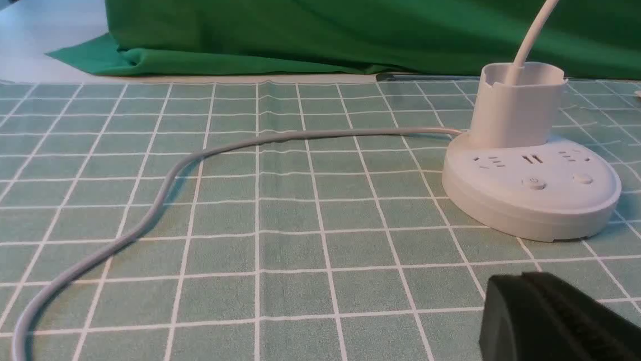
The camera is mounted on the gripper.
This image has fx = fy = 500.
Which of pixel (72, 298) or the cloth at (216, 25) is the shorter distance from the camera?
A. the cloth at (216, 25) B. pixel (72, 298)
B
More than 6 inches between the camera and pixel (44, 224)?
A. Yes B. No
A
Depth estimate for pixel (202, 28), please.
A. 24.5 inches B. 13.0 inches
A
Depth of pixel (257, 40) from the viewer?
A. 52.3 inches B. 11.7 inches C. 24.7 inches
C
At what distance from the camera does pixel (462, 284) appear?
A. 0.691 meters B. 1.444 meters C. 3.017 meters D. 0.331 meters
D
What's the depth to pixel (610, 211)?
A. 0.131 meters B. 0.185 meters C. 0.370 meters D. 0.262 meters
C
